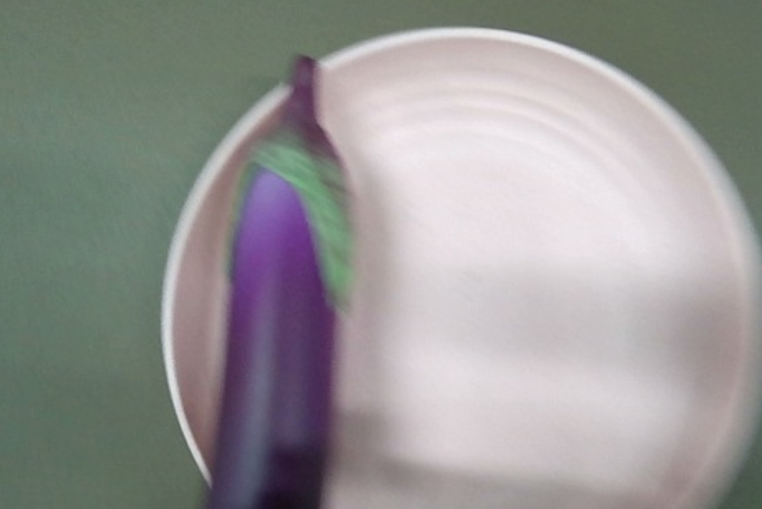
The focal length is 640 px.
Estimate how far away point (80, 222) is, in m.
0.24
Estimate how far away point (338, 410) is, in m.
0.24
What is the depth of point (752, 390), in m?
0.24
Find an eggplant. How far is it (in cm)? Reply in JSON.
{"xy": [274, 443], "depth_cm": 19.0}
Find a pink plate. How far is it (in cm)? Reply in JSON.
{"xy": [560, 345], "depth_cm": 23.2}
